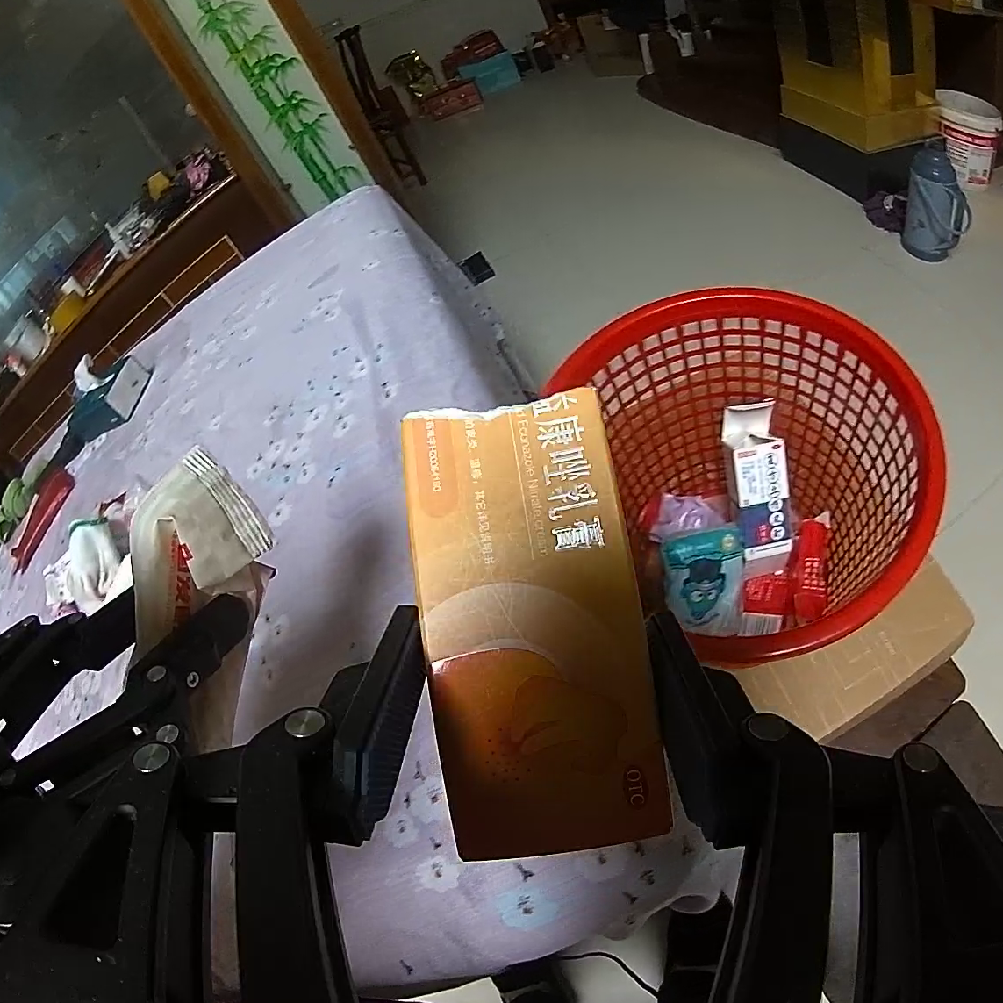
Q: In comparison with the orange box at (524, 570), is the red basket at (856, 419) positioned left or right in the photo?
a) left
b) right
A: b)
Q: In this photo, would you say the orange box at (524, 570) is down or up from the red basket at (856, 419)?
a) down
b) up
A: a)
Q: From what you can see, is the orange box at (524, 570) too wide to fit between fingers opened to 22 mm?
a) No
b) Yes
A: b)
